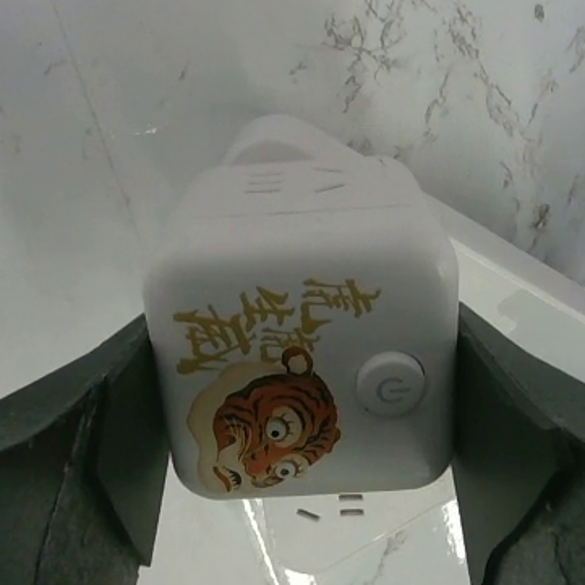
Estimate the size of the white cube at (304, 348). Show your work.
Physical size ≈ 6.9 cm
Edge pixels: (295, 161), (311, 493)
Size in pixels = √((311 - 295)² + (493 - 161)²) = 332 px
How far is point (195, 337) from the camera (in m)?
0.111
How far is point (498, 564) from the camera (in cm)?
10.2
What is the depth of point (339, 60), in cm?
21.2
